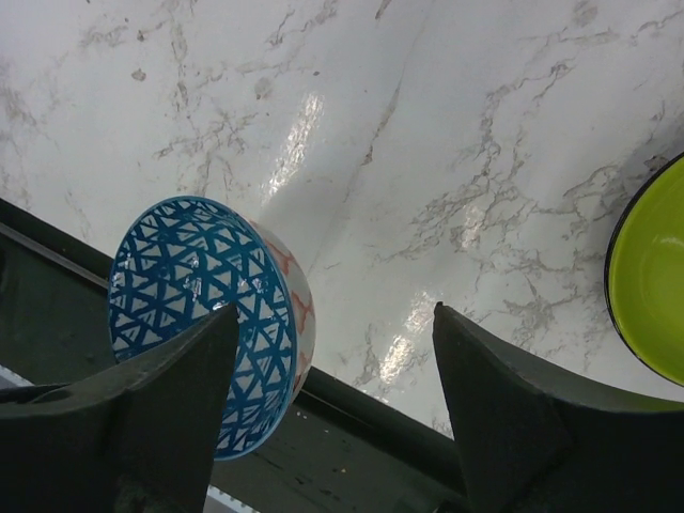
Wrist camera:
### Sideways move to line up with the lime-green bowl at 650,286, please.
right by 7.4 inches

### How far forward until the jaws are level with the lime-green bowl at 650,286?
2.6 inches

